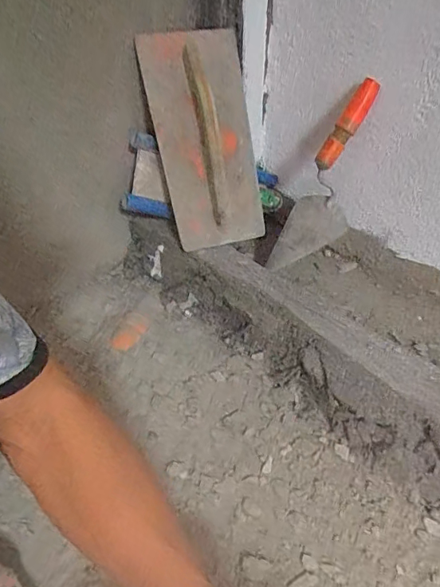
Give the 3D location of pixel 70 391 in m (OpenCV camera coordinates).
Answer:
(-0.103, 0.067, 0.323)

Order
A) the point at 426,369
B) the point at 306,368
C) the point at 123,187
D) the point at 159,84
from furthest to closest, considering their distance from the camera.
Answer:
the point at 123,187 → the point at 159,84 → the point at 306,368 → the point at 426,369

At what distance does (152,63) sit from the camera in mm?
669

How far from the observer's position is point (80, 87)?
66.0cm

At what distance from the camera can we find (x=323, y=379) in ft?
1.944

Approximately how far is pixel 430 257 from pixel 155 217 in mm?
451

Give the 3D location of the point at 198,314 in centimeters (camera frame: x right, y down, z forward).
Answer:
(-3.5, 3.4, 74.8)

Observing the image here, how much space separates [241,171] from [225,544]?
0.532 metres

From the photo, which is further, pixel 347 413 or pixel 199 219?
pixel 199 219

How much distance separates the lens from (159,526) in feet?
1.059

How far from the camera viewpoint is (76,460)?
1.035 ft

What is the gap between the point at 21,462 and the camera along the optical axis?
0.326m

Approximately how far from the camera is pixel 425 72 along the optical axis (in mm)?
612

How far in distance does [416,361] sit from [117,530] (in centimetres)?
40.6

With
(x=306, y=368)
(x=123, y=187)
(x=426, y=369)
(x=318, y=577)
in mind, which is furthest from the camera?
(x=123, y=187)

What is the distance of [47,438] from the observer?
1.035ft

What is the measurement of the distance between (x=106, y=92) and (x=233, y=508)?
0.581 meters

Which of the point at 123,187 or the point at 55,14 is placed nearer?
the point at 55,14

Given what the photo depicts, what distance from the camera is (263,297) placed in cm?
66.8

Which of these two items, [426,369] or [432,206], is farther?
[432,206]

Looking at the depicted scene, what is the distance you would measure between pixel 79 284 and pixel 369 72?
1.832 feet

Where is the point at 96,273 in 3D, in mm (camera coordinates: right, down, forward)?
(-218, -36, 824)

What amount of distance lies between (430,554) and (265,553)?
164 mm
